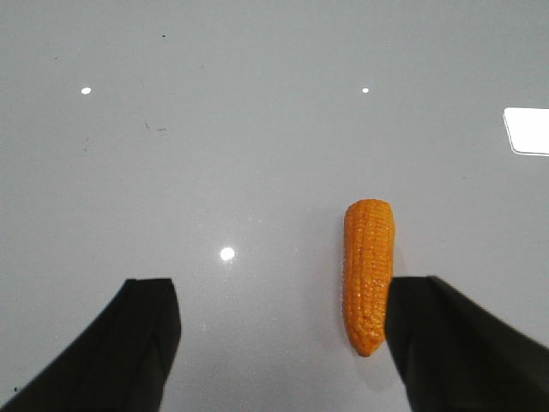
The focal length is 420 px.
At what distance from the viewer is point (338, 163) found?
463mm

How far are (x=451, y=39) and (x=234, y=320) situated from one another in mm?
491

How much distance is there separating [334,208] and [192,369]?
0.651 feet

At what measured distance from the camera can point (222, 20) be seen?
671 millimetres

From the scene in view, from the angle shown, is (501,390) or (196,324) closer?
(501,390)

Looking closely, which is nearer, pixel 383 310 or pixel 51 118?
pixel 383 310

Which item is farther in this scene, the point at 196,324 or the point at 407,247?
the point at 407,247

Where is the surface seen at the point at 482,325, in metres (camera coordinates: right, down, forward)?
(0.042, 0.026, 0.085)

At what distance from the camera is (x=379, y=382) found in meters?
0.320

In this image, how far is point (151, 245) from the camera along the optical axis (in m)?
0.411

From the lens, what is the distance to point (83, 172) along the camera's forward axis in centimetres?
48.0

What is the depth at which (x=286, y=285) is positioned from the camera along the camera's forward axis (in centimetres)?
37.5

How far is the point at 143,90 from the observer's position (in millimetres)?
570

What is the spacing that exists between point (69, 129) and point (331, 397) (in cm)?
43.3

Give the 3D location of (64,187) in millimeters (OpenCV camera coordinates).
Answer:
(-227, -9, 466)

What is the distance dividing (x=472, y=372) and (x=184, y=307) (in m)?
0.317

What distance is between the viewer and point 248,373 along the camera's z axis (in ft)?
1.084

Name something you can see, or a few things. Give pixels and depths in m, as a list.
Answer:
- corn [367, 274]: 0.330 m
